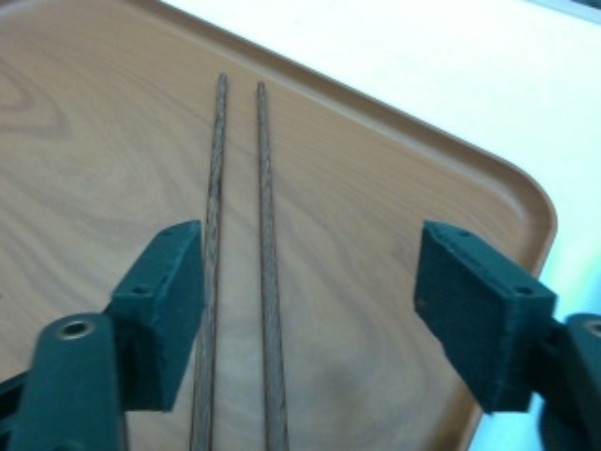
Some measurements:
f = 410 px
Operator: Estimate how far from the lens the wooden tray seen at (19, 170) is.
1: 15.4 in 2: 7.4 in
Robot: 2
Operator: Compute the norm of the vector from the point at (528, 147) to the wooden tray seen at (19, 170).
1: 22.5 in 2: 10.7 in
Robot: 2
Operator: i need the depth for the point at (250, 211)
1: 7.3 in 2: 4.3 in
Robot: 1
